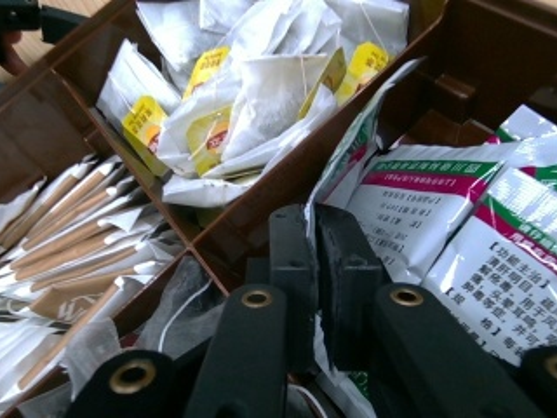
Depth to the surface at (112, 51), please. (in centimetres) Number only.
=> 18.6
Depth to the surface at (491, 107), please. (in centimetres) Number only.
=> 15.1
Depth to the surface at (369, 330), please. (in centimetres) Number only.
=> 7.5
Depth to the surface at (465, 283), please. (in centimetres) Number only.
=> 9.6
